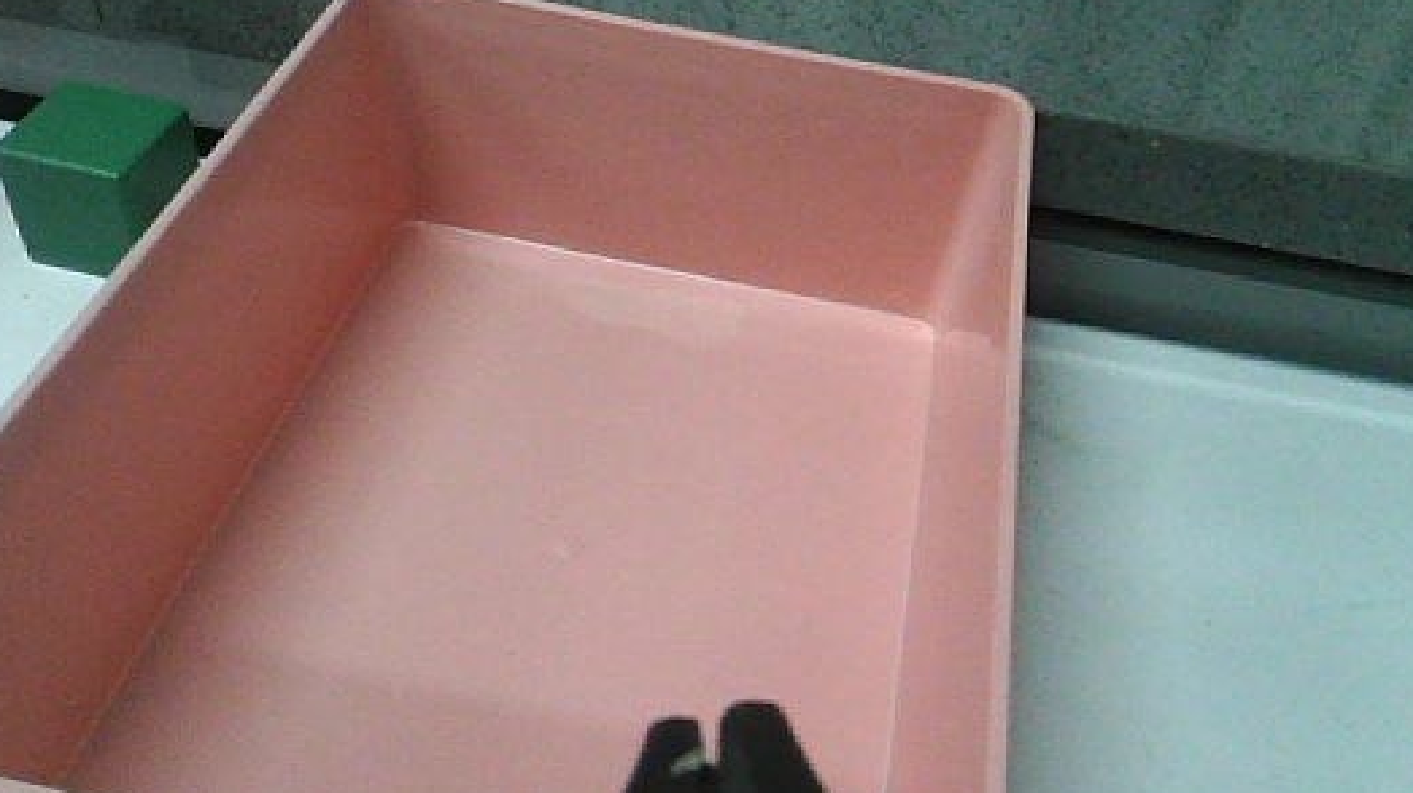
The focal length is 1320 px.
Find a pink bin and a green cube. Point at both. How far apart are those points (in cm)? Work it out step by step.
Pink bin: pixel (548, 395), depth ≈ 47.5 cm
Green cube: pixel (101, 157), depth ≈ 46.7 cm
Gap in the image plane ≈ 17.5 cm
Depth gap = 47.5 - 46.7 = 0.8 cm
Total distance = √(gap in the image plane² + depth gap²) = √(17.5² + 0.8²) = 17.5 cm
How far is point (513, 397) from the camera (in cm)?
47.2
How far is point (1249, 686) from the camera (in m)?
0.42
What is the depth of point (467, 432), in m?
0.46
